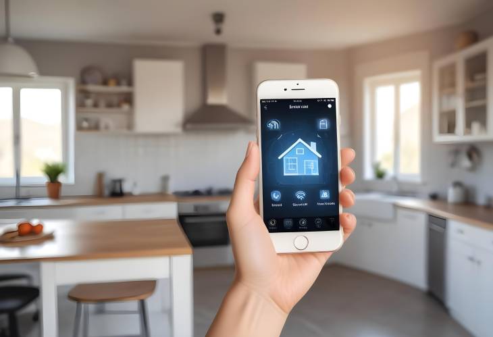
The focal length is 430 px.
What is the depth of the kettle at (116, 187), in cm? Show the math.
Endpoints: (116, 178), (116, 196)
Real span ~ 17.8 cm
Apparent span = 196 - 178 = 18 px
Depth = focal length * real span / apparent span = 430 * 17.8 / 18 = 425.2 cm
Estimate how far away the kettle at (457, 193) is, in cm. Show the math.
Endpoints: (456, 180), (456, 203)
Real span ~ 19.4 cm
Apparent span = 203 - 180 = 23 px
Depth = focal length * real span / apparent span = 430 * 19.4 / 23 = 362.7 cm
